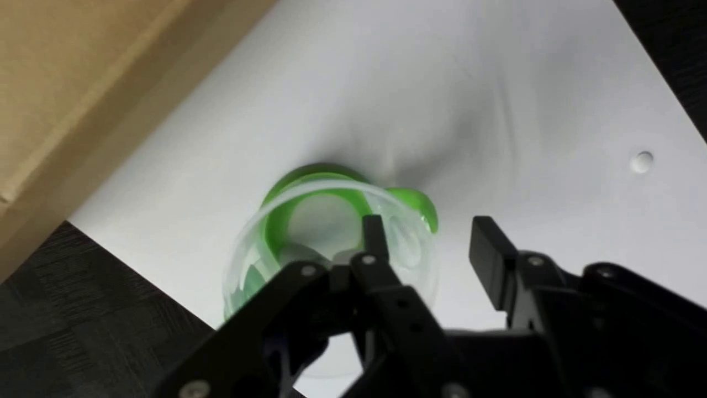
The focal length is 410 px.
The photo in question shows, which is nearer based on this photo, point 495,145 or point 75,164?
point 75,164

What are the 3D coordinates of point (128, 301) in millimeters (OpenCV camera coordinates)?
(-493, 220, 879)

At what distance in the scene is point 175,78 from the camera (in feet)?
0.515

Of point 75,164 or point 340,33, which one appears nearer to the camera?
point 75,164

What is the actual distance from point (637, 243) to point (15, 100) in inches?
12.95

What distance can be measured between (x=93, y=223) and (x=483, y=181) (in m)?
0.222

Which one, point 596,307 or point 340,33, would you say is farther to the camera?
point 340,33

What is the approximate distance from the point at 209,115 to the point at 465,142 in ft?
0.471

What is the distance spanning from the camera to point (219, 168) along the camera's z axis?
0.730 feet

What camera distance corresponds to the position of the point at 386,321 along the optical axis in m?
0.090

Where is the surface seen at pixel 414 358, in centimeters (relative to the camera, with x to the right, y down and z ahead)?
(1.1, 3.0, 7.8)

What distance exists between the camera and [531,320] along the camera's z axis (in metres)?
0.104

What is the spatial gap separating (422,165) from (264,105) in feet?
0.311

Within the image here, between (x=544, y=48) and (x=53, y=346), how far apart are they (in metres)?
1.088

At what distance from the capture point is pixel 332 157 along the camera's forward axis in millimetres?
229

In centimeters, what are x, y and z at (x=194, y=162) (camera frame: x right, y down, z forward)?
(-8.8, -2.1, 22.0)

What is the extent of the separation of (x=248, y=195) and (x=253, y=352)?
15.2 cm

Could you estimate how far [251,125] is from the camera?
0.219 m

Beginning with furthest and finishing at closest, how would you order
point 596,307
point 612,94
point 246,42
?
point 612,94 > point 246,42 > point 596,307

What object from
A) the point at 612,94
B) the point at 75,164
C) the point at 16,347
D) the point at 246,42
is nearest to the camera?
the point at 75,164

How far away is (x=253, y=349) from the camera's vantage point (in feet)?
0.286

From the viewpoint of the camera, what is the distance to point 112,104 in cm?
13.3

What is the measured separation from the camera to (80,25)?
0.399ft
